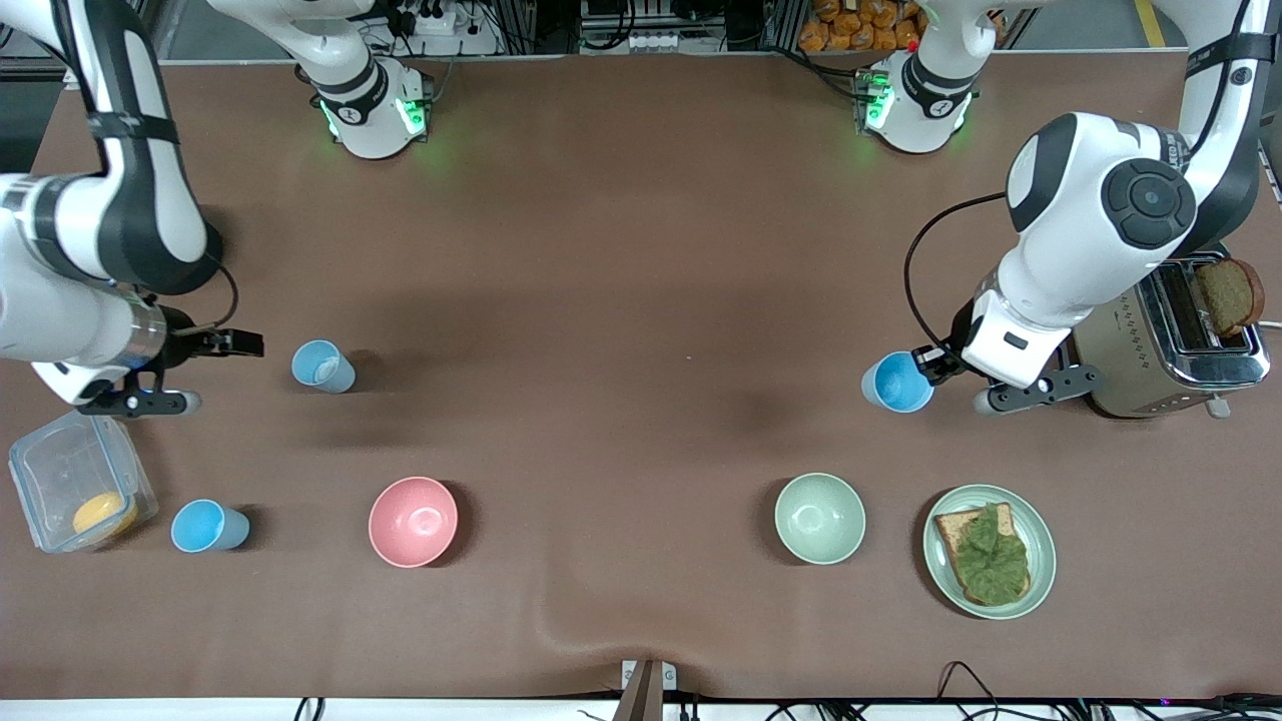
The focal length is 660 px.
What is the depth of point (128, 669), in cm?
97.4
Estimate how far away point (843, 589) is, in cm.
99.2
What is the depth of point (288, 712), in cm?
95.7
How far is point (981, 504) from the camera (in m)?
1.023
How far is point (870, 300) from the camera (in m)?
1.150
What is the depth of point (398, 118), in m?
1.237
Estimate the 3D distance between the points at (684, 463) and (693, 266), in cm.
35.5
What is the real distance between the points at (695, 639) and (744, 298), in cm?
56.0
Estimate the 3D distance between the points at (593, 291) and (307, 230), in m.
0.551
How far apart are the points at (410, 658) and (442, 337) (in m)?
0.510
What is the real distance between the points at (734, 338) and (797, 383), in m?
0.129
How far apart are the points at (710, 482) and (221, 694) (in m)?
0.785
